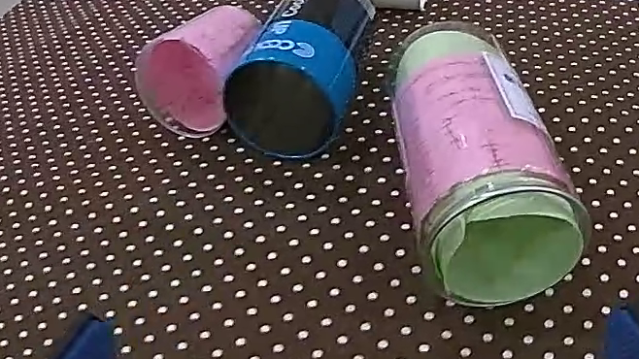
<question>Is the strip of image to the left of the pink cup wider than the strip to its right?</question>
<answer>no</answer>
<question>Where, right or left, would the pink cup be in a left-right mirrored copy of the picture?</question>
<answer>right</answer>
